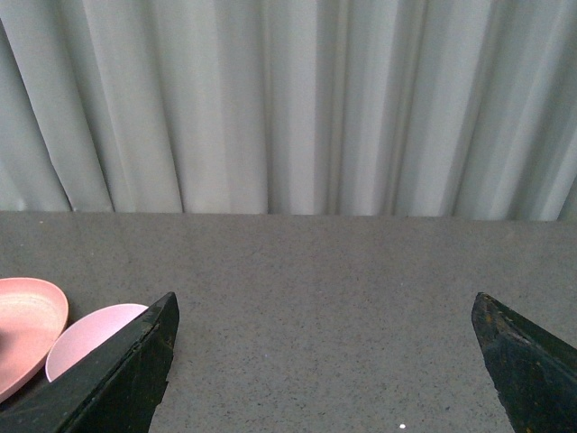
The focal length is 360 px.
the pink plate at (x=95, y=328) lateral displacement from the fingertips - 240 mm left.
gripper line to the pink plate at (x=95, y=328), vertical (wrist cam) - 255 mm down.
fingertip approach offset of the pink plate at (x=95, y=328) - 227 mm.
